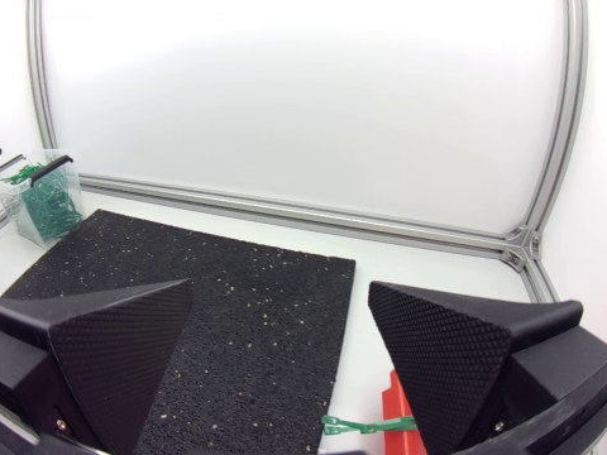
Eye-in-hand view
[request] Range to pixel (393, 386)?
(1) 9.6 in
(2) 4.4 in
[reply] (1) 9.6 in
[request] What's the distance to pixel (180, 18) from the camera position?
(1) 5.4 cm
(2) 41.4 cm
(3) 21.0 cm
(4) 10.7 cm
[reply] (2) 41.4 cm
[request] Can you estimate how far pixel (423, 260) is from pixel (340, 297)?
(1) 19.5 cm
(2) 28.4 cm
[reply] (1) 19.5 cm
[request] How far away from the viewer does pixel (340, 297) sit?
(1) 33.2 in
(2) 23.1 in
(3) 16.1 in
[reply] (3) 16.1 in
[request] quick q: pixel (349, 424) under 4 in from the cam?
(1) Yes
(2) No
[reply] (2) No
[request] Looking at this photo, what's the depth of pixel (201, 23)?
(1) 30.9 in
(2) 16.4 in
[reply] (2) 16.4 in
